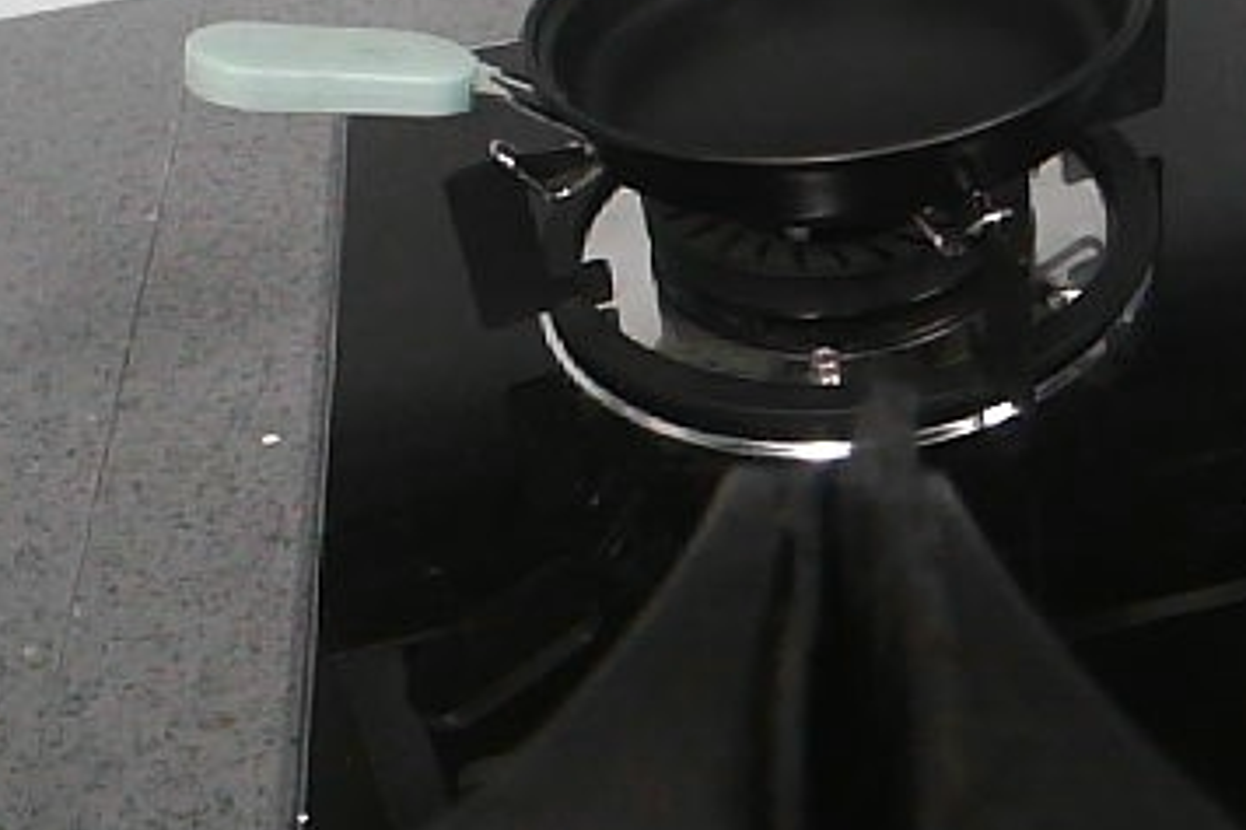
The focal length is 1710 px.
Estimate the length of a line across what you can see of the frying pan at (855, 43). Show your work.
Real size ≈ 22.6 cm
Edge pixels: (191, 86), (1155, 29)
Size in pixels = √((1155 − 191)² + (86 − 29)²) = 966 px
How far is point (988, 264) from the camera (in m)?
0.448
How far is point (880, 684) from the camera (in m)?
0.096
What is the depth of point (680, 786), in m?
0.077
